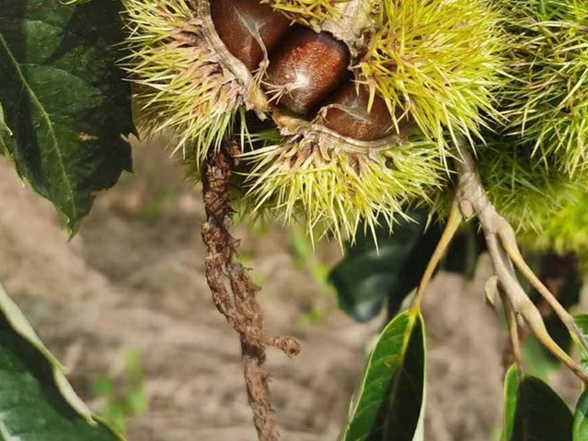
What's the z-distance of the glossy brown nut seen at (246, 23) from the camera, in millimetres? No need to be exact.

300

